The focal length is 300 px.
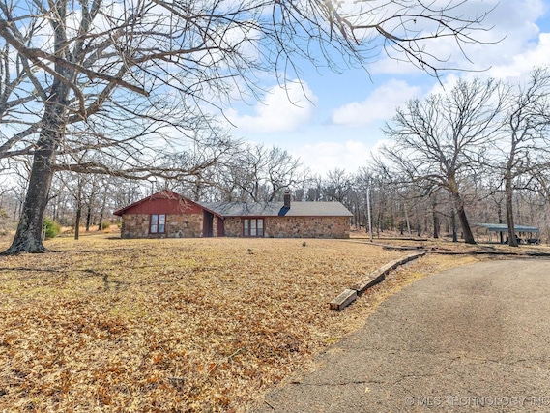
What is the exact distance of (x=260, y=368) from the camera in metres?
3.02

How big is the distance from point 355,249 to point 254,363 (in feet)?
36.7

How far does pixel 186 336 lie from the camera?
3.54 m

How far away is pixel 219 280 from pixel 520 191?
1906cm

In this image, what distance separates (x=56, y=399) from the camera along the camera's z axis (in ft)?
7.62

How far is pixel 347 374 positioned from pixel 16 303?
458 centimetres

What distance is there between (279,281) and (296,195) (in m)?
45.7

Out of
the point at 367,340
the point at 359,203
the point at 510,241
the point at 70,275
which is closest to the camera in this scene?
the point at 367,340

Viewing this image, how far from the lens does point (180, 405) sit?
7.85 feet

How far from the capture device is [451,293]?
5.84 metres

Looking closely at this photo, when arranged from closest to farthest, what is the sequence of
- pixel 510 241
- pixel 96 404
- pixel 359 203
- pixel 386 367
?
pixel 96 404
pixel 386 367
pixel 510 241
pixel 359 203

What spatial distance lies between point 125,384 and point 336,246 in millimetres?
13193

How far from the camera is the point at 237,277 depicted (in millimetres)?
6375

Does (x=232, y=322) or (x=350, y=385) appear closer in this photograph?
(x=350, y=385)

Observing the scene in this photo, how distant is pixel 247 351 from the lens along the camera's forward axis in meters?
3.31

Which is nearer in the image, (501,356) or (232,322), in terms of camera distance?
(501,356)

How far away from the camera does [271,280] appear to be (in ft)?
20.5

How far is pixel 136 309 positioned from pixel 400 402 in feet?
11.5

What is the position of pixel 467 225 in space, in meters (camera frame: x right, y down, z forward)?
(13.25, 1.35, 20.49)

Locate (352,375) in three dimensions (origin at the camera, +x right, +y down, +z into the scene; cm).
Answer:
(75, 165, 288)

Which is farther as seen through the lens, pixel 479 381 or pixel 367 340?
pixel 367 340

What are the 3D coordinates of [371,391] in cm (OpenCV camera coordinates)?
(85, 163, 261)

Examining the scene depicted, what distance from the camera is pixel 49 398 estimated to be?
2334 millimetres
